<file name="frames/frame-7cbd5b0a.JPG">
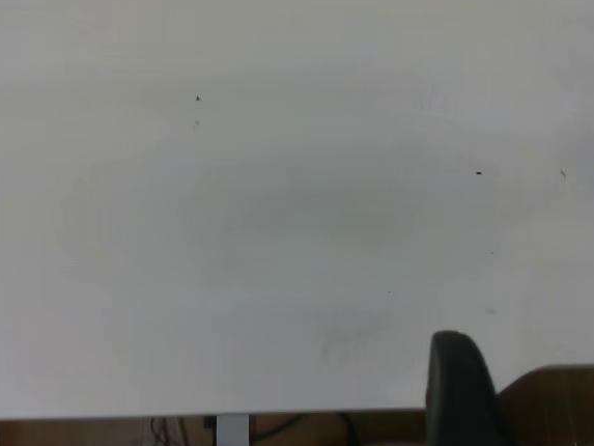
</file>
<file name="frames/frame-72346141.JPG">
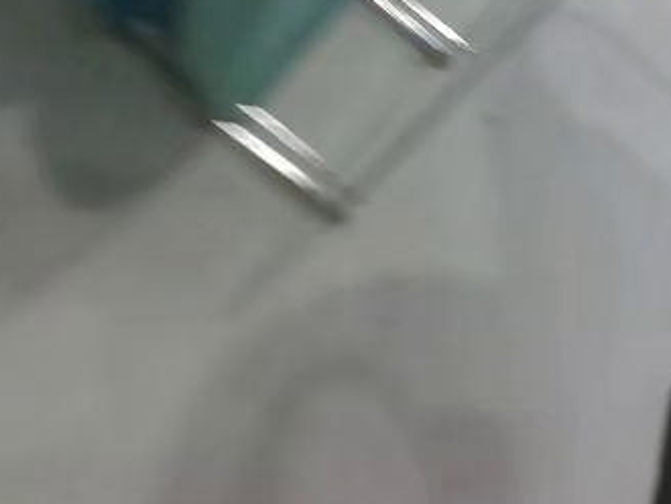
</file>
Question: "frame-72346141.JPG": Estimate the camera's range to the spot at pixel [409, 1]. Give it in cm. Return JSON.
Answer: {"result_cm": 39.5}

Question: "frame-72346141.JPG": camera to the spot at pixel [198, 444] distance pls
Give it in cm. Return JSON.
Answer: {"result_cm": 28.9}

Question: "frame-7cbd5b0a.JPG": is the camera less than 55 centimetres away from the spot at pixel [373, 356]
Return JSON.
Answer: {"result": true}

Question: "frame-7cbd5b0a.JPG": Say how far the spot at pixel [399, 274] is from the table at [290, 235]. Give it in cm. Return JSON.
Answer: {"result_cm": 7.8}

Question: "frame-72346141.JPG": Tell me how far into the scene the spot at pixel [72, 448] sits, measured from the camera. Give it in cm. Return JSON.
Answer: {"result_cm": 27.3}

